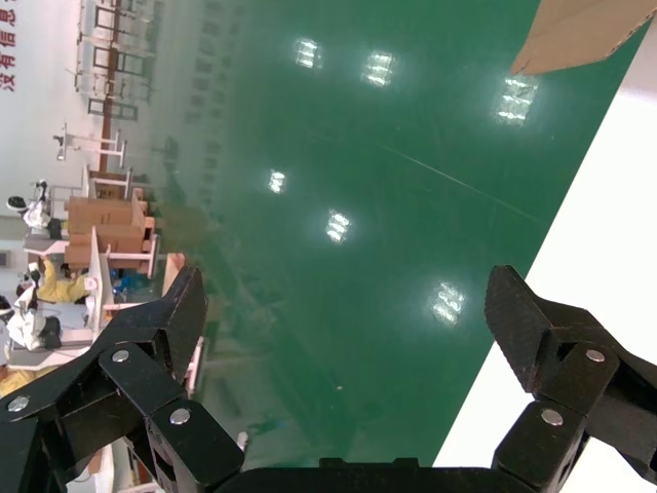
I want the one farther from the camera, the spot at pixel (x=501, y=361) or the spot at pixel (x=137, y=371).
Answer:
spot at pixel (x=501, y=361)
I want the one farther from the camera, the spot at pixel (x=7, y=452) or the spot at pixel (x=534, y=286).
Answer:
spot at pixel (x=534, y=286)
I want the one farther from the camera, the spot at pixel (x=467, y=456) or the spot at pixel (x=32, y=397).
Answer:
spot at pixel (x=467, y=456)
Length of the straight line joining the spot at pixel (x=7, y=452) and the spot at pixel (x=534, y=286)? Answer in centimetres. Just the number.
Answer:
29.9
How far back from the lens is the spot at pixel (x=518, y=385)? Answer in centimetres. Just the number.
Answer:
31.1
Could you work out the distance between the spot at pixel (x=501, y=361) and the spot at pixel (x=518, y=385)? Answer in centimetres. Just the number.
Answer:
2.0
